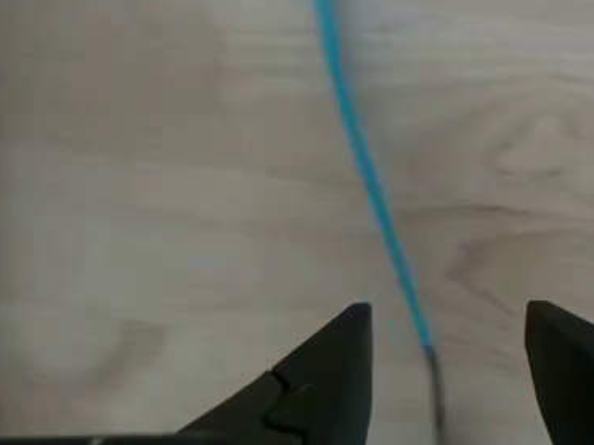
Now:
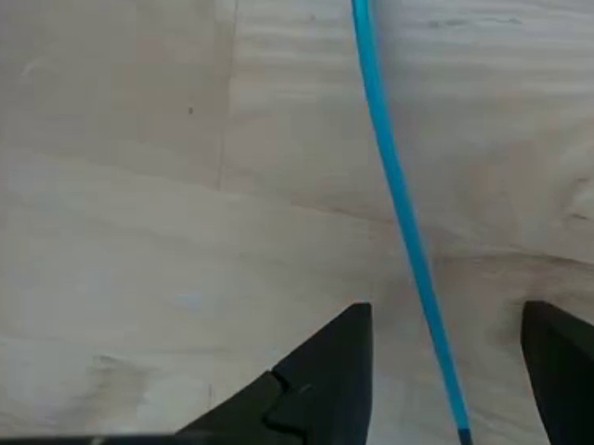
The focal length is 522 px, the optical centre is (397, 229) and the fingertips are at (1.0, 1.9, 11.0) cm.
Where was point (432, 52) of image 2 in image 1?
[384, 50]
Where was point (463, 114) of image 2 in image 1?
[412, 98]
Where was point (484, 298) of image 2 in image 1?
[437, 243]
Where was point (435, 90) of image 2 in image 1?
[390, 80]
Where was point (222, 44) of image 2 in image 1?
[215, 52]
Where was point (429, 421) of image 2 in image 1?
[397, 346]
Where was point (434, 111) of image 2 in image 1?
[390, 97]
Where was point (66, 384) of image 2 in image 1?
[94, 344]
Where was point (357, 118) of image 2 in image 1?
[327, 109]
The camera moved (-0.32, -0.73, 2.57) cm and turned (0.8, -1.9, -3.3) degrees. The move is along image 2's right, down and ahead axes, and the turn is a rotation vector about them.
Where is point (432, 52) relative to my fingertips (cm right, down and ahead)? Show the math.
Match in image 1: (384, 50)
Lens distortion: small
Without the rotation = (384, 50) rotated by (-0.8, 1.9, 3.3) degrees = (411, 58)
Parallax in x = 411 − 432 = -21 px
Pixels from centre = 411 − 397 = 14 px
Depth = (focal length × move right − pixels from centre × move ahead) / parallax = (522 × (-0.32) − 14 × 2.57) / (-21) = (-167.04 − 35.98) / (-21) = -203.02 / (-21) = 9.7 cm
Right of the camera = (x − centre x) × depth / focal length = (432 − 397) × 9.7 / 522 = 0.7 cm
Down from the camera = (y − centre y) × depth / focal length = (52 − 229) × 9.7 / 522 = -3.3 cm
Offset = (right, down, depth) − fingertips = (0.7, -3.3, 9.7) − (1.0, 1.9, 11.0) = (-0.3, -5.2, -1.3) cm
Between the fingers? no
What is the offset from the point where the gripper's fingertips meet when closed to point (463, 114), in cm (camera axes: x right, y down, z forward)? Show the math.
Match in image 1: (412, 98)
Lens distortion: small
Without the rotation = (412, 98) rotated by (-0.8, 1.9, 3.3) degrees = (437, 107)
Parallax in x = 437 − 463 = -26 px
Pixels from centre = 437 − 397 = 40 px
Depth = (focal length × move right − pixels from centre × move ahead) / parallax = (522 × (-0.32) − 40 × 2.57) / (-26) = (-167.04 − 102.8) / (-26) = -269.84 / (-26) = 10.4 cm
Right of the camera = (x − centre x) × depth / focal length = (463 − 397) × 10.4 / 522 = 1.3 cm
Down from the camera = (y − centre y) × depth / focal length = (114 − 229) × 10.4 / 522 = -2.3 cm
Offset = (right, down, depth) − fingertips = (1.3, -2.3, 10.4) − (1.0, 1.9, 11.0) = (0.3, -4.2, -0.6) cm
Between the fingers? no
